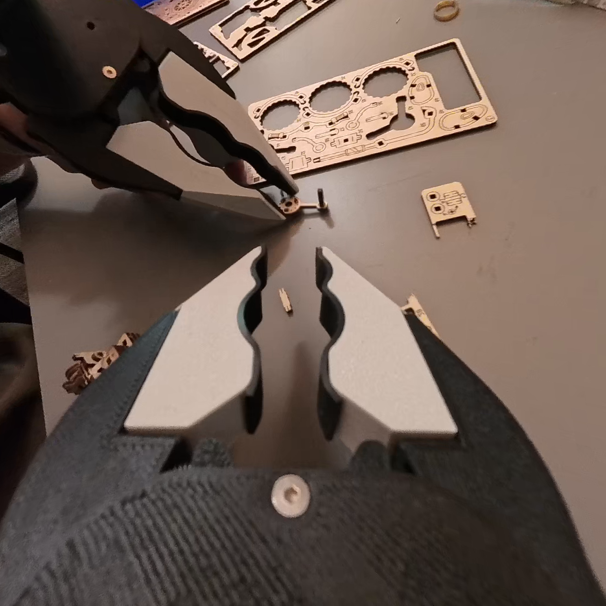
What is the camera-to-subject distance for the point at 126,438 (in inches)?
2.48

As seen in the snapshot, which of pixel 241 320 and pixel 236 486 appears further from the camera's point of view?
pixel 241 320

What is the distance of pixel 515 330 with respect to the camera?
150mm

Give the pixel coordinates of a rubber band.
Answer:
(447, 10)

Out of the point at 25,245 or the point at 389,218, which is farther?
the point at 25,245

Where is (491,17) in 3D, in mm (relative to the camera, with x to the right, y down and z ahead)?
(140, -213, 223)

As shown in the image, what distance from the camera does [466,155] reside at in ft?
0.618

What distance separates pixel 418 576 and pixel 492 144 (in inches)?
8.51

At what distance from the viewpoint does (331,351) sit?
83 millimetres

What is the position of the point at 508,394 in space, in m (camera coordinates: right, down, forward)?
(0.087, 0.038, 0.143)

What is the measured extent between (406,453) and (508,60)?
26.6 cm

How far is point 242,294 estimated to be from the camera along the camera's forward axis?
0.329 ft

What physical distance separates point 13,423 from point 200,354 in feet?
0.693

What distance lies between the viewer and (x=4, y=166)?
9.57 inches

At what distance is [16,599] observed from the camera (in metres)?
0.043

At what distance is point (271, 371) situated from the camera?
6.83 inches

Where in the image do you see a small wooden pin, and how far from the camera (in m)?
[285, 300], 0.182 m

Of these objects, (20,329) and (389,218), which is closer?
(389,218)

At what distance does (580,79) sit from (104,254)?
1.122 ft
